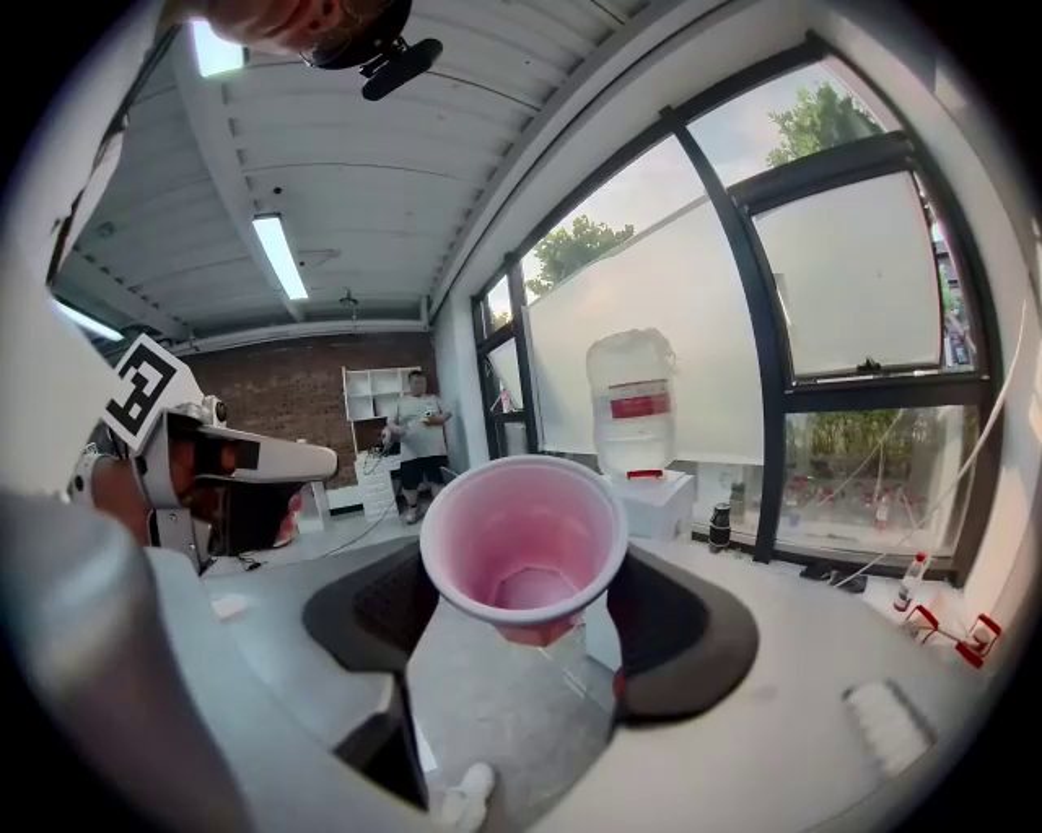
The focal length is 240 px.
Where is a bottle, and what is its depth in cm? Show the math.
Position in the image: (627, 365)
Edges: (594, 409), (673, 400)
Size in the image = sqrt((673 - 594)^2 + (409 - 400)^2) = 80 px
Actual size ≈ 23.8 cm
Distance = focal length * actual size / size in the image = 240 * 23.8 / 80 = 71.4 cm
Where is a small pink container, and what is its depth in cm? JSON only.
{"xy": [523, 539], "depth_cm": 11.6}
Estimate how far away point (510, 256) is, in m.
2.094
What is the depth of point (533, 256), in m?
1.944
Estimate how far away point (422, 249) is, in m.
2.187
